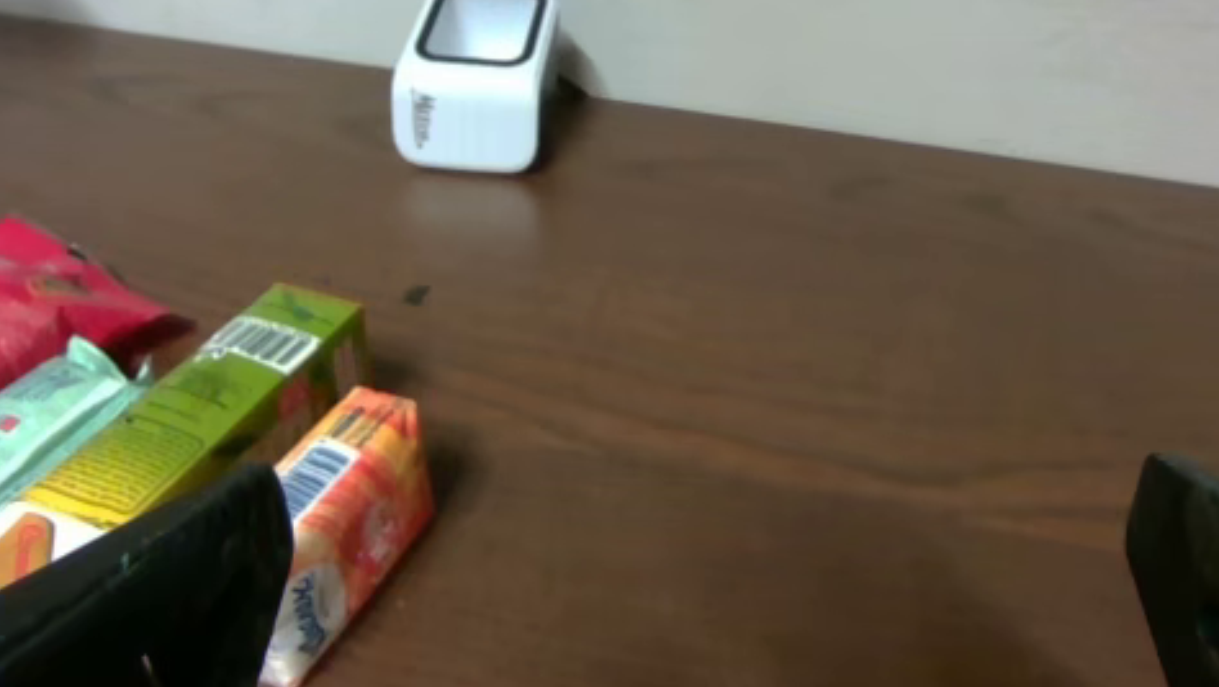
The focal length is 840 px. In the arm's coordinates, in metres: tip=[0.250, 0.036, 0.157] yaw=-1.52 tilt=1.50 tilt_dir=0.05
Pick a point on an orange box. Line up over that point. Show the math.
Orange box: at (343, 518)
Spot straight below the gripper: below the image
Error right in the image ≈ -0.095 m
Error up in the image ≈ 0.099 m
Image right, in the arm's axes = (cos(yaw), sin(yaw)) = (cos(-1.52), sin(-1.52)) = (0.051, -0.999)
Image up, in the arm's axes = (-sin(yaw), cos(yaw)) = (0.999, 0.051)
Move = error right × image right + error up × image up = -0.095 × (0.051, -0.999) + 0.099 × (0.999, 0.051) = (0.094, 0.100) m
Goal = tip + move = (0.250, 0.036) + (0.094, 0.100) = (0.344, 0.136) m
Distance to move = √(0.094² + 0.100²) = 0.137 m
Lined up before the move (within 0.02 m)? 0.137 ≥ 0.02, so no
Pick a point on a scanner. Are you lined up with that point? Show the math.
Scanner: at (479, 75)
Spot straight below the gripper: below the image
Error right in the image ≈ -0.128 m
Error up in the image ≈ 0.401 m
Image right, in the arm's axes = (cos(yaw), sin(yaw)) = (cos(-1.52), sin(-1.52)) = (0.051, -0.999)
Image up, in the arm's axes = (-sin(yaw), cos(yaw)) = (0.999, 0.051)
Move = error right × image right + error up × image up = -0.128 × (0.051, -0.999) + 0.401 × (0.999, 0.051) = (0.394, 0.148) m
Goal = tip + move = (0.250, 0.036) + (0.394, 0.148) = (0.644, 0.184) m
Distance to move = √(0.394² + 0.148²) = 0.421 m
Lined up (within 0.02 m)? 0.421 ≥ 0.02, so no
